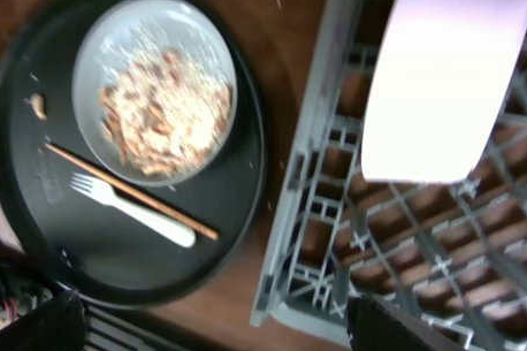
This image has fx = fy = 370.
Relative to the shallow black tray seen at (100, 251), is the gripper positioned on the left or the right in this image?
right
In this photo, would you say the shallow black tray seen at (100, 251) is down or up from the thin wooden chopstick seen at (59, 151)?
down
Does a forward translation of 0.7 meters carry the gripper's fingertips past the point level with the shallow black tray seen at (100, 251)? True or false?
true
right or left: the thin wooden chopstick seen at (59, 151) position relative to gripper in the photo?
left
